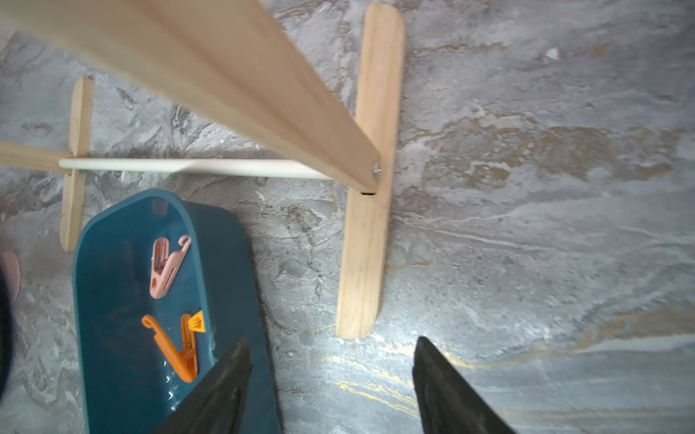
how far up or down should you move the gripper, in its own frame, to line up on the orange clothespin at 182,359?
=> Down 134 millimeters
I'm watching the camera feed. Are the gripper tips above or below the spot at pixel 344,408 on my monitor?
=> Above
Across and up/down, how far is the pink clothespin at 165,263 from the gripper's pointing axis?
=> Left 184 millimeters, then down 74 millimeters
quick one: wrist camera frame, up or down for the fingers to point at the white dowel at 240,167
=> Up
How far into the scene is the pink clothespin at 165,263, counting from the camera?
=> 263 millimeters
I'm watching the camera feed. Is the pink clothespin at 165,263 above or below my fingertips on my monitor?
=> Above
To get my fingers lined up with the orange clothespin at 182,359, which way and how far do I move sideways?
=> Left 148 millimeters
